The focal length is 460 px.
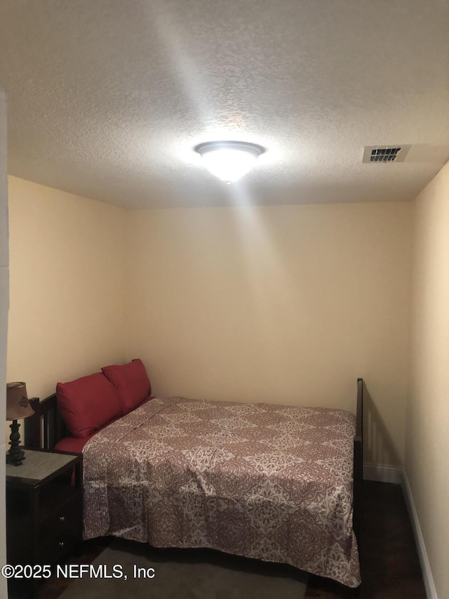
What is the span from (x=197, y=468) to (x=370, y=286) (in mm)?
2066

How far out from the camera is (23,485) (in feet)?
7.91

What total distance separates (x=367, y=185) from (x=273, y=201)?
3.05 feet

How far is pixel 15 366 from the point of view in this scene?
9.75 feet

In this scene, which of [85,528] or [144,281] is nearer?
[85,528]

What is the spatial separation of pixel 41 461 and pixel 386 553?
215 cm

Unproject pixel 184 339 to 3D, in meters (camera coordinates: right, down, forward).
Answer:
(-0.37, 0.37, 4.28)

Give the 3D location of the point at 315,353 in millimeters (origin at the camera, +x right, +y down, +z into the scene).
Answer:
(778, 463, 3980)

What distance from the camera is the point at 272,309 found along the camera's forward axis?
13.3 feet

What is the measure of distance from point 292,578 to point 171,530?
0.73 meters

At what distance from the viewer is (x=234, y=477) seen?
8.79 feet

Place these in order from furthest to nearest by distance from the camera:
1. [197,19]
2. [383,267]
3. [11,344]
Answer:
[383,267], [11,344], [197,19]

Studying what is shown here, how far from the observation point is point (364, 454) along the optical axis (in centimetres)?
391

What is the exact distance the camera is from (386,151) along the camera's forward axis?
223cm

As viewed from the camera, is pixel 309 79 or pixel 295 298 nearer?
pixel 309 79

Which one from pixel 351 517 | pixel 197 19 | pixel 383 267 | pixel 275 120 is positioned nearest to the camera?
pixel 197 19

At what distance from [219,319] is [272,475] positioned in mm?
1781

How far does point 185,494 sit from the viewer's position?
274 centimetres

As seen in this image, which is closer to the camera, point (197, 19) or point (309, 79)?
point (197, 19)

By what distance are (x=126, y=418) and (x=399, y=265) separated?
2458 millimetres

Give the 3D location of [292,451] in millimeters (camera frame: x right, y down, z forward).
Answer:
(426, 954, 2926)

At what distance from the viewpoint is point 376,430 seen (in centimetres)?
389

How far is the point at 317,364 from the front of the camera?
13.1 ft
